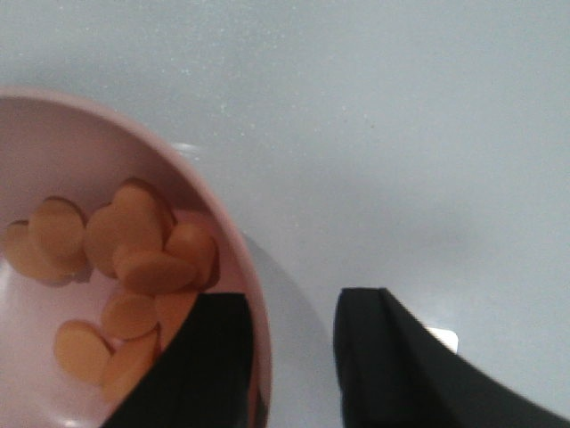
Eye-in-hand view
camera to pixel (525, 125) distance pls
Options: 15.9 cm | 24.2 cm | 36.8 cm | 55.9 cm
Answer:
15.9 cm
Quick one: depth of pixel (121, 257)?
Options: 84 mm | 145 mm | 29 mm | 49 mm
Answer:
145 mm
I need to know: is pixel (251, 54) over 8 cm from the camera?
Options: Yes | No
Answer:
Yes
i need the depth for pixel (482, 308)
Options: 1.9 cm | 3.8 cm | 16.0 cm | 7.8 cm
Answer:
16.0 cm
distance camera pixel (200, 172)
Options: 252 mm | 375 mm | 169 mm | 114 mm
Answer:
169 mm
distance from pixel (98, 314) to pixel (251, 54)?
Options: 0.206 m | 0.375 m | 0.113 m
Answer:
0.113 m
